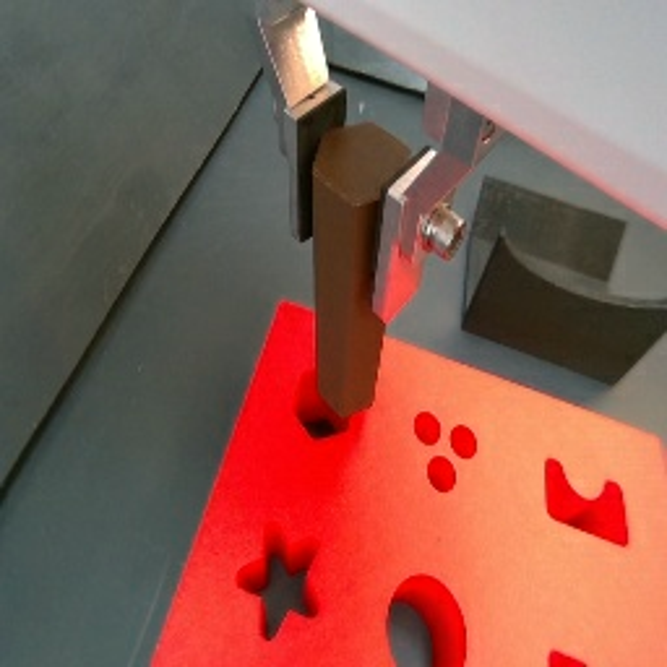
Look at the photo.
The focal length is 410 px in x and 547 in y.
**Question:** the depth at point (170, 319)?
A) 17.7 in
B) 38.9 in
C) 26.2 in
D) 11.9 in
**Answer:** D

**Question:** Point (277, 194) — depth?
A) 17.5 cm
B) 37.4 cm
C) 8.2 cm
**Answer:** B

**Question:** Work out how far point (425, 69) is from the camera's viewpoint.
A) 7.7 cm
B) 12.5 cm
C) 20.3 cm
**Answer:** A

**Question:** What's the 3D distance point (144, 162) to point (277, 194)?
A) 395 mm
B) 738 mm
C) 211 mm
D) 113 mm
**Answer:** D

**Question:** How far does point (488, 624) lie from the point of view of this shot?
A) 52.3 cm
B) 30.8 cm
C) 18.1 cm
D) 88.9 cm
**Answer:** C

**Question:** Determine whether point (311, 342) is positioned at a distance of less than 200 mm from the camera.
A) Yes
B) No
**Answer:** B

